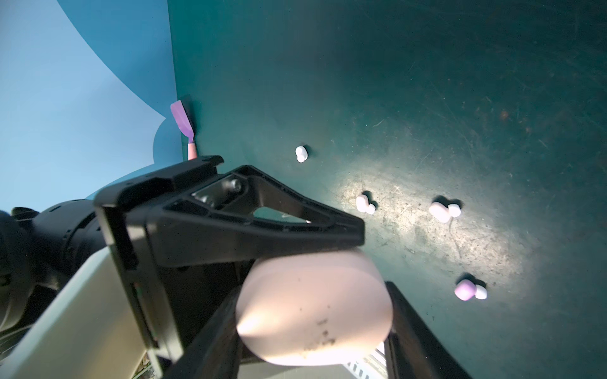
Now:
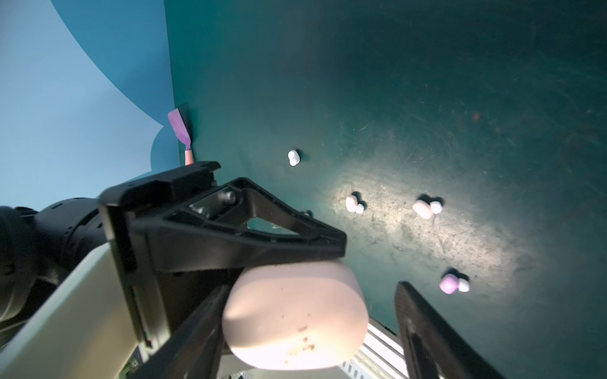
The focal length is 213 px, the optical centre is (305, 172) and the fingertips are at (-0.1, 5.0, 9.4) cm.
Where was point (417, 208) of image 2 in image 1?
[433, 211]
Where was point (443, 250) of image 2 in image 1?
[460, 255]
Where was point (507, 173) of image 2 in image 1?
[536, 176]
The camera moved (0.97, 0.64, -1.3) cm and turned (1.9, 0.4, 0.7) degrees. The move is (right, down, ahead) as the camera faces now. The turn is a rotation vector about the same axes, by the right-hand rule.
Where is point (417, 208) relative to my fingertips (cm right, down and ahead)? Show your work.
Same point in image 1: (433, 211)
Lens distortion: small
Without the rotation = (433, 211) rotated by (-1.9, -0.4, -0.7) degrees = (432, 217)
Parallax in x = 432 − 417 = 15 px
Pixels from centre = 432 − 305 = 127 px
Depth = (focal length × move right − pixels from centre × move ahead) ÷ parallax = (213 × 0.97 − 127 × (-1.3)) ÷ 15 = (206.61 − (-165.1)) ÷ 15 = 371.71 ÷ 15 = 24.8 cm
Right of the camera ≈ 13.0 cm
Down from the camera ≈ 3.9 cm
Offset = (right, down, depth) − fingertips = (13.0, 3.9, 24.8) − (-0.1, 5.0, 9.4) = (13.1, -1.1, 15.4) cm
Between the fingers? no
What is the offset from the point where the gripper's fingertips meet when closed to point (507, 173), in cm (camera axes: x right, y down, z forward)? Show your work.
Same point in image 1: (536, 176)
Lens distortion: small
Without the rotation = (536, 176) rotated by (-1.9, -0.4, -0.7) degrees = (533, 180)
Parallax in x = 533 − 507 = 26 px
Pixels from centre = 533 − 305 = 228 px
Depth = (focal length × move right − pixels from centre × move ahead) ÷ parallax = (213 × 0.97 − 228 × (-1.3)) ÷ 26 = (206.61 − (-296.4)) ÷ 26 = 503.01 ÷ 26 = 19.3 cm
Right of the camera = (x − centre x) × depth ÷ focal length = (507 − 305) × 19.3 ÷ 213 = 18.3 cm
Down from the camera = (y − centre y) × depth ÷ focal length = (173 − 172) × 19.3 ÷ 213 = 0.1 cm
Offset = (right, down, depth) − fingertips = (18.3, 0.1, 19.3) − (-0.1, 5.0, 9.4) = (18.4, -4.9, 9.9) cm
Between the fingers? no
